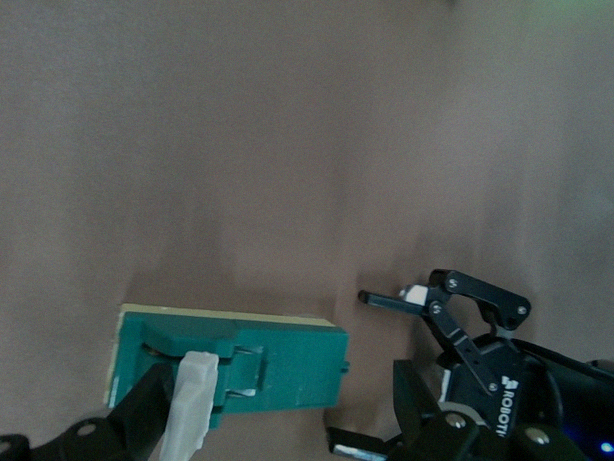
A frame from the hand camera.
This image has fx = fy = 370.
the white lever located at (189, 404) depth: 5.0 inches
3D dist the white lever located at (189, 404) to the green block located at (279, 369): 2.5 inches
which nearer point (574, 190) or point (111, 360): point (111, 360)
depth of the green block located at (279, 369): 7.3 inches
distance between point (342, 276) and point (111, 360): 5.5 inches
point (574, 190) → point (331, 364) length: 12.2 inches
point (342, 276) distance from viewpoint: 9.6 inches
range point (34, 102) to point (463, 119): 10.7 inches
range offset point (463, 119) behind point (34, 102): 4.7 inches
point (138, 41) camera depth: 7.1 inches
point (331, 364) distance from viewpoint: 8.0 inches
